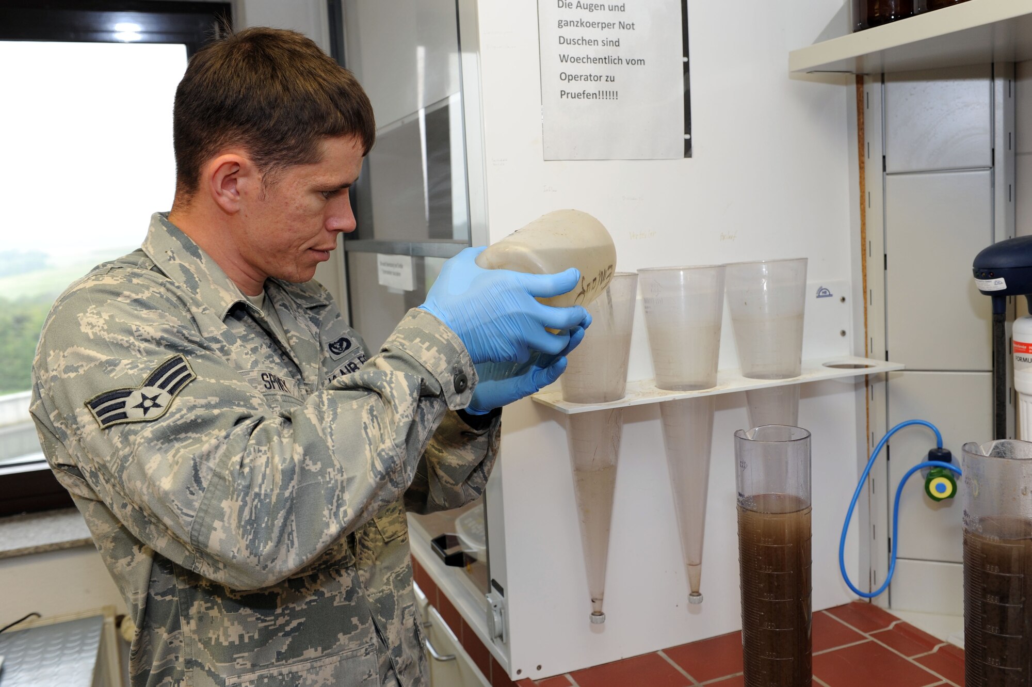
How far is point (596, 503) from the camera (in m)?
1.312
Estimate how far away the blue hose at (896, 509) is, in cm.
147.2
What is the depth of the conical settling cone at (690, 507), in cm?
136.2
